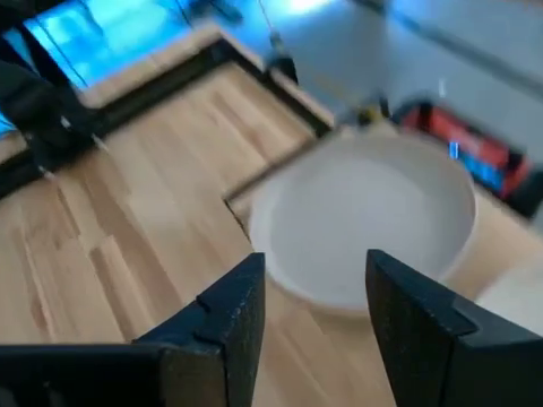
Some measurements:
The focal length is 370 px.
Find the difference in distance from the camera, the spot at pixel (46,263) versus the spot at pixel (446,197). Looks like 28.5 cm.
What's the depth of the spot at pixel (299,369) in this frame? Maybe 42.6 cm.
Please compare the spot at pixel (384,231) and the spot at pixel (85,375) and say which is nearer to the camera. That would be the spot at pixel (85,375).
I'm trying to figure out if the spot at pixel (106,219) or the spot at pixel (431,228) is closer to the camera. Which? The spot at pixel (431,228), by the look of it.
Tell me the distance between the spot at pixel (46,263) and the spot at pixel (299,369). 42.4 cm or so.
